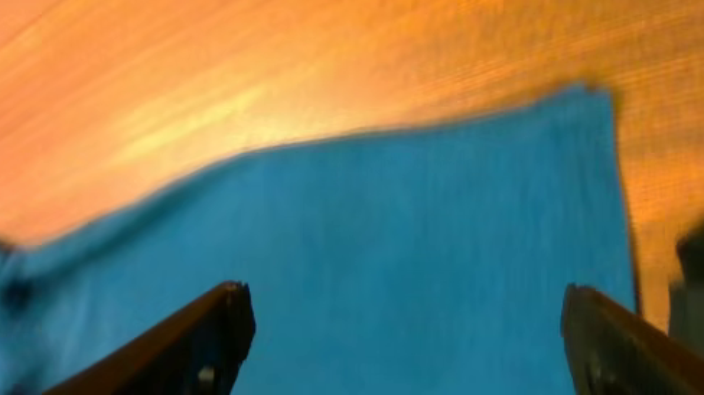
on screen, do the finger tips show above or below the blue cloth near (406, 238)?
below
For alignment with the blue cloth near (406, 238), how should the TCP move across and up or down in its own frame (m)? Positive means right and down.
-0.001, 0.094
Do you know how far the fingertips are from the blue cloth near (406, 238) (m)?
0.174
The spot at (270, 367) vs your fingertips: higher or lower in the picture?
lower
